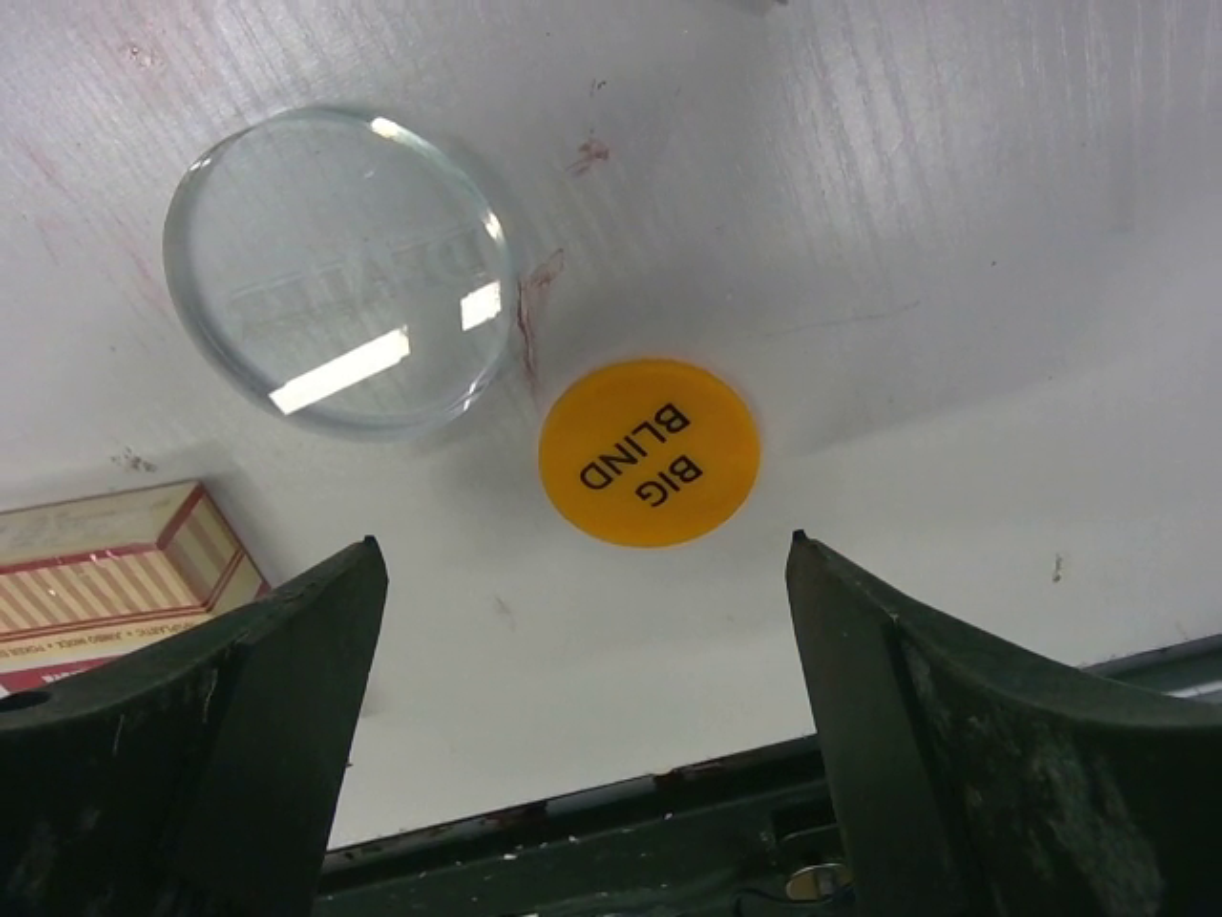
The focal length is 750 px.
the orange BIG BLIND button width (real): 4.8 cm.
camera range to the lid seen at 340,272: 14.1 cm.
